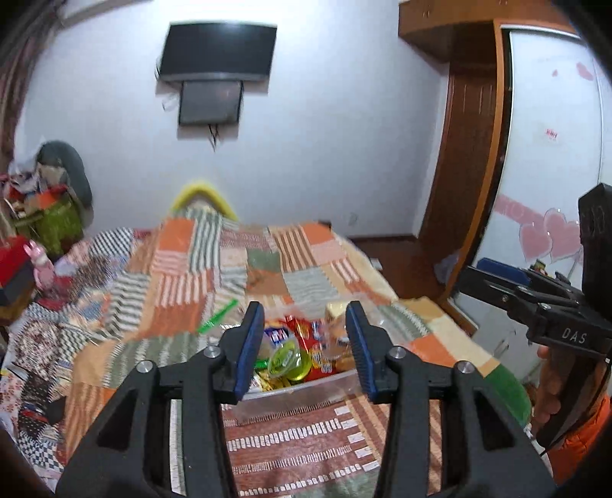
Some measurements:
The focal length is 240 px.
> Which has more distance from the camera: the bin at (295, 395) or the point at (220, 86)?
the point at (220, 86)
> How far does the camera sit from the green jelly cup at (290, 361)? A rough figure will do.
25 cm
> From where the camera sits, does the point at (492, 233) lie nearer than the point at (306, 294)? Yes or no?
no
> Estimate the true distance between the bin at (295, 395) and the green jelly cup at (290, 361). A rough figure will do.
5 cm
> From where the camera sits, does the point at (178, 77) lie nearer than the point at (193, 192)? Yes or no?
yes
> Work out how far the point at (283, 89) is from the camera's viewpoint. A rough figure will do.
132 cm
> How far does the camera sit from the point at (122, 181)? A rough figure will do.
117 cm
